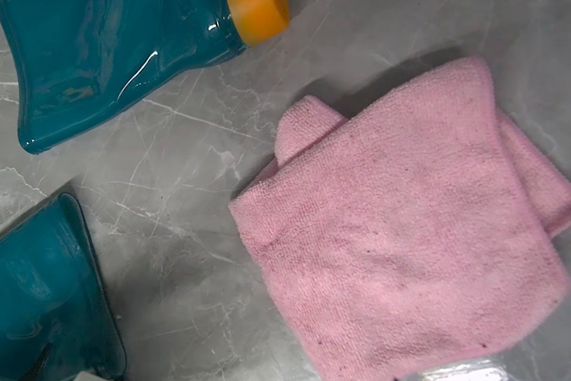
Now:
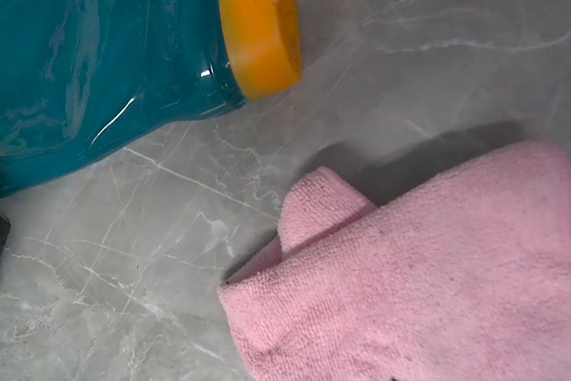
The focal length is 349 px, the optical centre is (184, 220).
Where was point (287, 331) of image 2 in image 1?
[284, 225]
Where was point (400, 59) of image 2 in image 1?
[367, 4]
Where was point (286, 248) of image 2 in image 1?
[281, 162]
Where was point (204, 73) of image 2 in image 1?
[211, 26]
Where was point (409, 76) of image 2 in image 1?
[375, 17]
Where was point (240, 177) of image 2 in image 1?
[242, 114]
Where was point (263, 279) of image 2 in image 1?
[263, 185]
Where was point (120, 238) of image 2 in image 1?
[146, 175]
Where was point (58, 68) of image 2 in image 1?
[87, 34]
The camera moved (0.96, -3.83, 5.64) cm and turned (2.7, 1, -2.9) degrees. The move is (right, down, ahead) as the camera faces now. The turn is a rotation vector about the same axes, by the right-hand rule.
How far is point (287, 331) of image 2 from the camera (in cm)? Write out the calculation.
In image 1: (284, 225)
Lens distortion: small, but non-square pixels can throw off triangulation
Depth by eye ≈ 19.1 cm
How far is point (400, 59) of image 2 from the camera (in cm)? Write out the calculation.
In image 1: (367, 4)
Lens distortion: small, but non-square pixels can throw off triangulation
Depth by eye ≈ 19.5 cm
